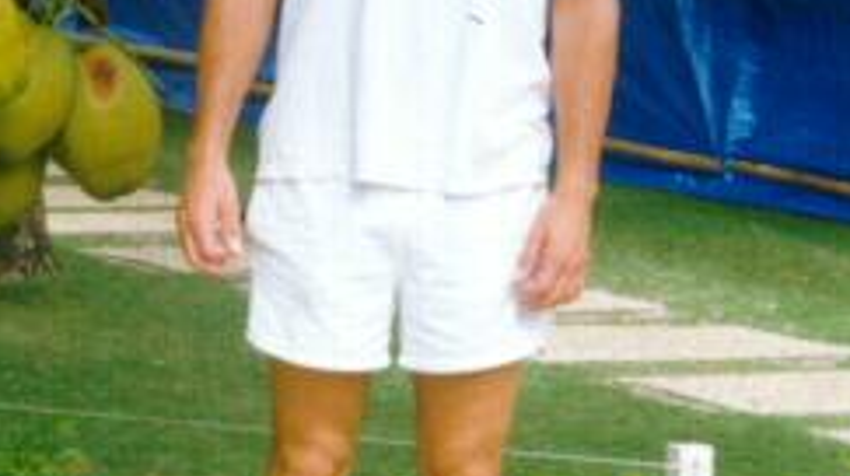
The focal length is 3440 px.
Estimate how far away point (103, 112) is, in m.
4.555
